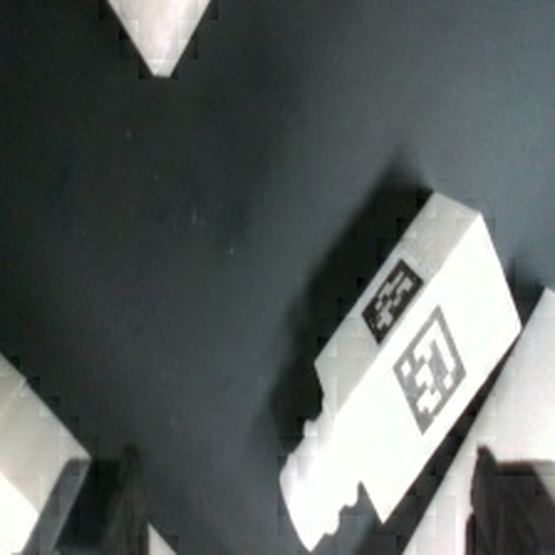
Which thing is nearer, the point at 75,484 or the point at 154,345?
the point at 75,484

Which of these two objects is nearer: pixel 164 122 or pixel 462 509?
pixel 164 122

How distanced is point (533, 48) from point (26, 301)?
20.0 centimetres

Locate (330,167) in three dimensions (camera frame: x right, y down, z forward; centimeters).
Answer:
(1.9, -2.3, 15.0)

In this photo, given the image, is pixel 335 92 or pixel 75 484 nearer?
pixel 75 484

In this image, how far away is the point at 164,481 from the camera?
157 millimetres

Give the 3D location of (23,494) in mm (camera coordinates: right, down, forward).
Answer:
(-82, 40, 125)

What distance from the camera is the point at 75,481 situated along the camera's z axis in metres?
0.073

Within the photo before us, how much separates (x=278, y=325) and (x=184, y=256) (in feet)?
0.129

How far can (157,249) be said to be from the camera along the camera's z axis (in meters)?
0.145

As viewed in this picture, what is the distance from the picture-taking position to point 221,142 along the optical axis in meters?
0.143

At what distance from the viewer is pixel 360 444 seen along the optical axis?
0.134 m

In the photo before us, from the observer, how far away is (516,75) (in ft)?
0.510

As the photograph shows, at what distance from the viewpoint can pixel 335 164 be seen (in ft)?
0.492

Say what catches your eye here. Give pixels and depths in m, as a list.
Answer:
- white block-shaped leg [410,360]: 0.133 m

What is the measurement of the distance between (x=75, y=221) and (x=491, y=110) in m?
0.159

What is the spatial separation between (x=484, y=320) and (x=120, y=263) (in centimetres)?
12.9

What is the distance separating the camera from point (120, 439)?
0.152 metres
